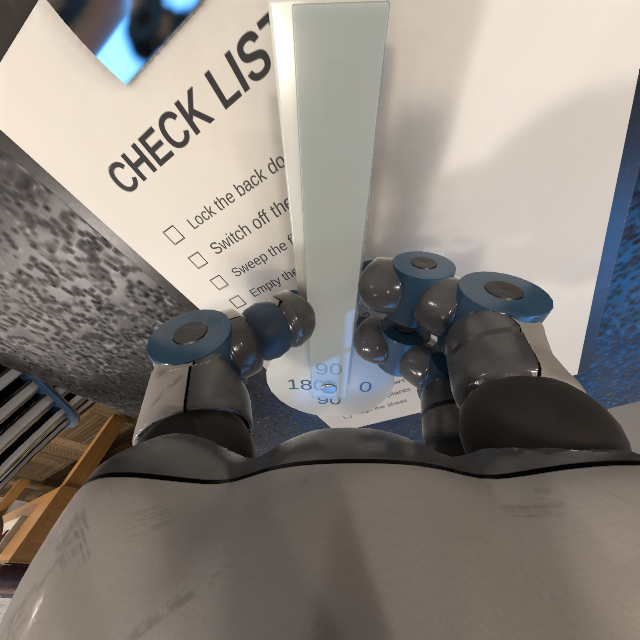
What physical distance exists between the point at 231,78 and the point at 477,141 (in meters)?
0.094

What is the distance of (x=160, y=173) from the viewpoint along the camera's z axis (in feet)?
0.334

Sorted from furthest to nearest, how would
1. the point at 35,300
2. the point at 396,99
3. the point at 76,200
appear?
1. the point at 35,300
2. the point at 76,200
3. the point at 396,99

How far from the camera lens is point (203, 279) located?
135mm

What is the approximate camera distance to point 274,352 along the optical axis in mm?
91

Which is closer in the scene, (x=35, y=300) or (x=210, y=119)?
(x=210, y=119)

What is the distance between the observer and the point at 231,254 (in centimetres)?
12.5

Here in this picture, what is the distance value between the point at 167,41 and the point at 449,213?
0.399 ft

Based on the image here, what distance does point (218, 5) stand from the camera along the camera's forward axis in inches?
2.88

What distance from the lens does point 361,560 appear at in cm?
2.4

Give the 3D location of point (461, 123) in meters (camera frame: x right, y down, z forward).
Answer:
(0.053, -0.074, 0.090)

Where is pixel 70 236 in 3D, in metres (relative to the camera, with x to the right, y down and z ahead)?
(-0.131, -0.044, 0.125)

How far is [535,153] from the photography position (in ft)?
0.315

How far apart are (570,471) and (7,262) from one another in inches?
9.50

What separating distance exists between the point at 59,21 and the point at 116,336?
15.6 cm

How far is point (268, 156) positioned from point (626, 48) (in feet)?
0.407

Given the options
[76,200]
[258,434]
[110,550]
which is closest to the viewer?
[110,550]

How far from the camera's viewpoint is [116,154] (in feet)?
0.321

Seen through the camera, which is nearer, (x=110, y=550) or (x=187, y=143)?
(x=110, y=550)

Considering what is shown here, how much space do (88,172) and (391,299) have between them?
137mm

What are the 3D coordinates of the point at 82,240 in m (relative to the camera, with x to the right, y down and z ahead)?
(-0.125, -0.042, 0.126)

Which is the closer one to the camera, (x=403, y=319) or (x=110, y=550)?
(x=110, y=550)

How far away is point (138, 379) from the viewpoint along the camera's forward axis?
20.5 cm
